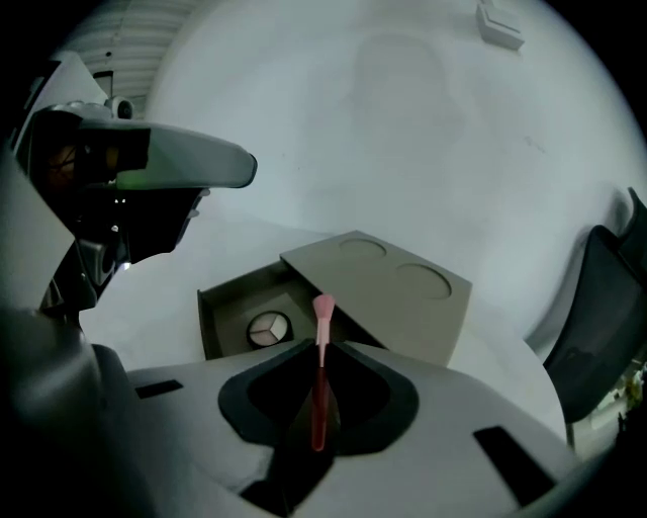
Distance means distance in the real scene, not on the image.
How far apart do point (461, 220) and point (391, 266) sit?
21.9 centimetres

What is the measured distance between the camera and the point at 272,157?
38.6 centimetres

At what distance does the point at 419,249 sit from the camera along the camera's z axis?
1.047ft

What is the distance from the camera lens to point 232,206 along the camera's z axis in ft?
1.902

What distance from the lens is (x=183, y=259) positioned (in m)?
0.366

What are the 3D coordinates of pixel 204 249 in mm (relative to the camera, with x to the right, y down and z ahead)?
(-384, -28, 412)

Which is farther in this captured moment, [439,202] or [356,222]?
[356,222]

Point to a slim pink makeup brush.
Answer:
(321,343)

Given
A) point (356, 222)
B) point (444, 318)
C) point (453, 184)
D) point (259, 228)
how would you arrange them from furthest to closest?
point (259, 228) → point (356, 222) → point (453, 184) → point (444, 318)

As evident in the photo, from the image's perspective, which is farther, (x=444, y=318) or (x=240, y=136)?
(x=240, y=136)

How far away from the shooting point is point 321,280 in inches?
6.74

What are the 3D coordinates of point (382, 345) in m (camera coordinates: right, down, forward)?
(0.045, 0.068, 0.106)

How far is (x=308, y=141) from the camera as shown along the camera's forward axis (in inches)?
12.63

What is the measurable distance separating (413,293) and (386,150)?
0.283 metres

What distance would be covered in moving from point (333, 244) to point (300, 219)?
0.233m

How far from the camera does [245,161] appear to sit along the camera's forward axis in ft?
0.247

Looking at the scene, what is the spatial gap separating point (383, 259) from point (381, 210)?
16.5 centimetres

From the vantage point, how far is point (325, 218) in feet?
1.318
